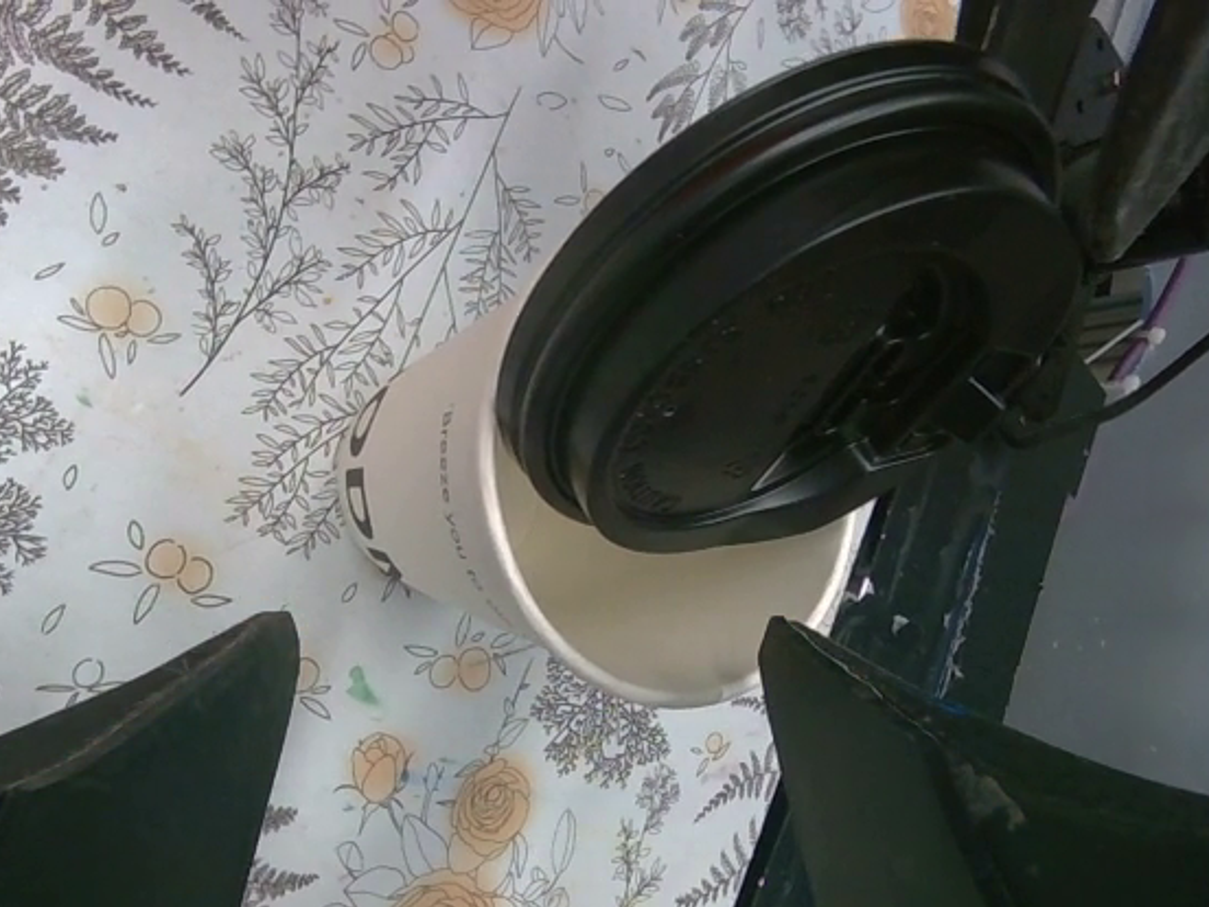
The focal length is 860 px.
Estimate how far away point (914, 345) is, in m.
0.13
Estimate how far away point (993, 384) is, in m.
0.14
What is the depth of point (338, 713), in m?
0.23
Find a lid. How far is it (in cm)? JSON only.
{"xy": [813, 296], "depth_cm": 10.7}
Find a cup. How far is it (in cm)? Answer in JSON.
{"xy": [658, 629], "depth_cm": 16.6}
